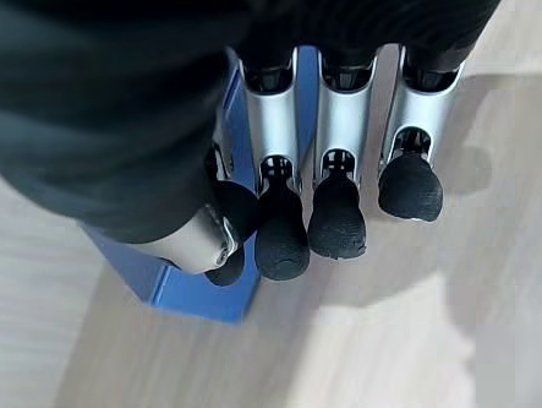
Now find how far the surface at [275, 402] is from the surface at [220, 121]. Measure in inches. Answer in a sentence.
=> The estimated distance from the surface at [275, 402] to the surface at [220, 121] is 5.4 in.
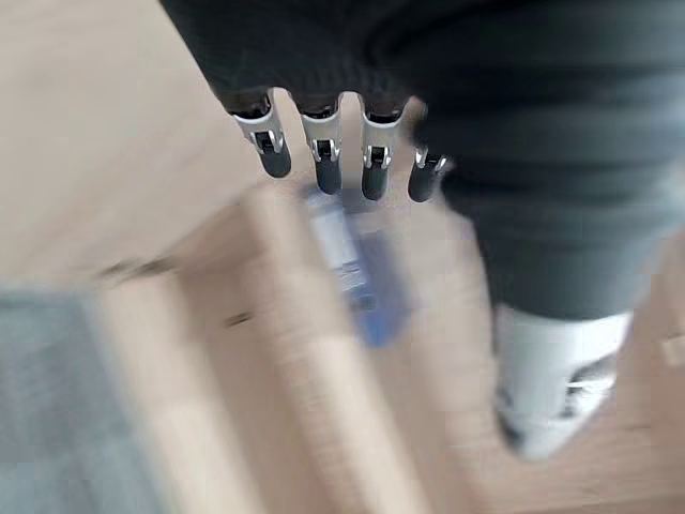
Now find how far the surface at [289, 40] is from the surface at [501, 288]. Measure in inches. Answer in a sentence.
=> The estimated distance from the surface at [289, 40] to the surface at [501, 288] is 2.9 in.
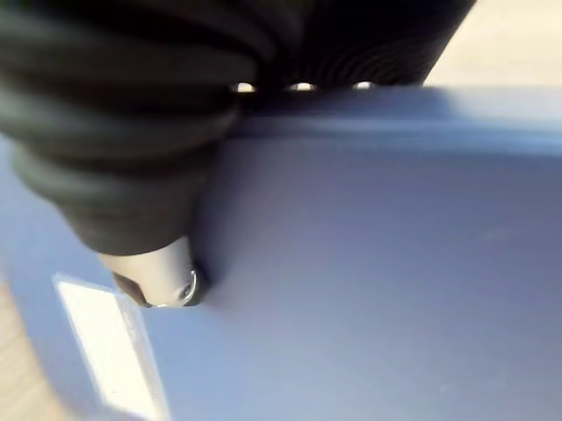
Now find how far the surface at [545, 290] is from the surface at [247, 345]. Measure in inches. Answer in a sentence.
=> The estimated distance from the surface at [545, 290] to the surface at [247, 345] is 3.5 in.
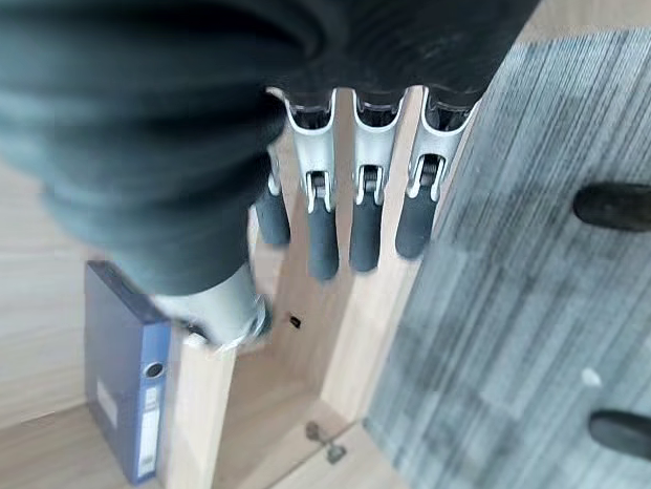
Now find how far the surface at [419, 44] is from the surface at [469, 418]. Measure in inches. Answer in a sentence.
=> The estimated distance from the surface at [419, 44] to the surface at [469, 418] is 29.8 in.
